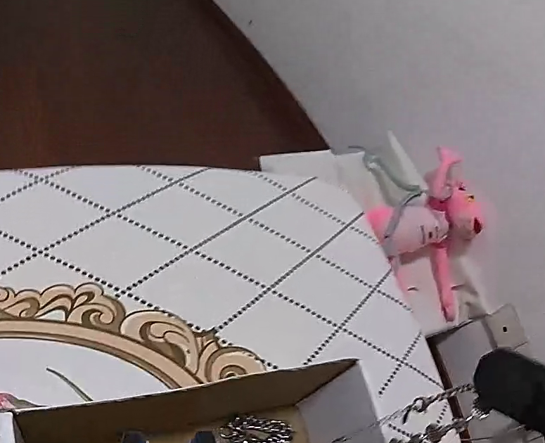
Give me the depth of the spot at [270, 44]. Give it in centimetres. The camera is 143.5 centimetres from the spot at [270, 44].
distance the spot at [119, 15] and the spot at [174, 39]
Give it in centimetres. About 25.9 centimetres, straight-line.
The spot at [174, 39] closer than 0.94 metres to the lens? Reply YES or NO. NO
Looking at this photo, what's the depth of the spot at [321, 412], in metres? I'd estimate 0.242 metres.
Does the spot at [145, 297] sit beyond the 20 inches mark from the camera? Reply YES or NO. NO
